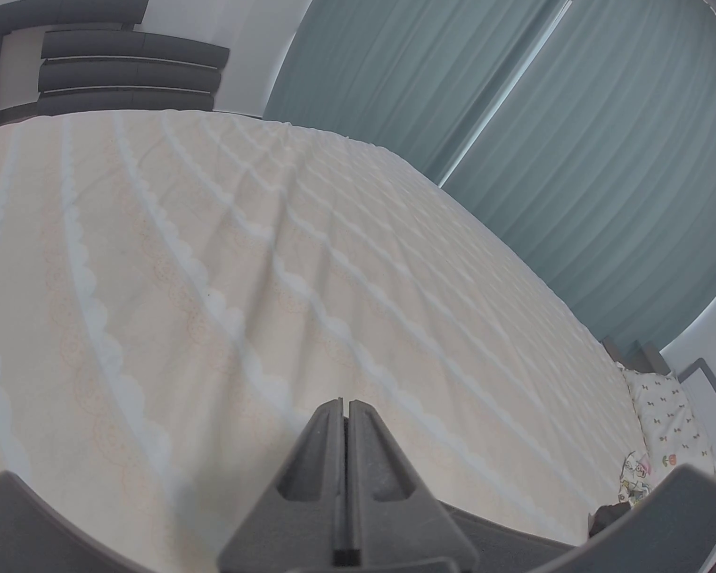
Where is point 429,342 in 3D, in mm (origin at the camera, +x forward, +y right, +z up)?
(248, 75, -58)

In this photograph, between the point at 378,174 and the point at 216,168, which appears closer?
the point at 216,168

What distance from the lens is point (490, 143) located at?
1116 millimetres

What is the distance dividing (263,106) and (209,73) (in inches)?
22.52

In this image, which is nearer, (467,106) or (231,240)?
(231,240)

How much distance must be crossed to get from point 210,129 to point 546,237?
152.9 cm

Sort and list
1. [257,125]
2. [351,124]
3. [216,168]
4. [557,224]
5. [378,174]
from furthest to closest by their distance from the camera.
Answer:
1. [351,124]
2. [557,224]
3. [378,174]
4. [257,125]
5. [216,168]

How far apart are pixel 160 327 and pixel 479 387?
29.2 cm

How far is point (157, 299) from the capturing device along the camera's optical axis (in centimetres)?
13.2

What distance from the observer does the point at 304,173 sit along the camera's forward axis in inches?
15.07

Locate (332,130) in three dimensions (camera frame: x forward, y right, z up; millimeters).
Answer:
(1539, -175, 1106)

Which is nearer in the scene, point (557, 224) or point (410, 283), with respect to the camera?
point (410, 283)

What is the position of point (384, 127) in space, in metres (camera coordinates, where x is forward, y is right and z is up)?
(1.364, 0.176, 1.000)

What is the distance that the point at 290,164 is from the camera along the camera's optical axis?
0.372 m

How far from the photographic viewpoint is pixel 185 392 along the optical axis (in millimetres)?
108

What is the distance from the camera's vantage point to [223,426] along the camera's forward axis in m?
0.109

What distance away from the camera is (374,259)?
304mm

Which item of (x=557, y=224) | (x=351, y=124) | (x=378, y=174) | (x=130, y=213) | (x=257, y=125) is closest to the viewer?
(x=130, y=213)

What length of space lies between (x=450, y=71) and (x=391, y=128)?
494 millimetres

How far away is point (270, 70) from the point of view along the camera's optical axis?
143.7cm

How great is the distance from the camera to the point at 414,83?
117.2 centimetres

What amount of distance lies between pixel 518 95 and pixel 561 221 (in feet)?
2.338

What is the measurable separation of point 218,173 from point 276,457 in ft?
1.007
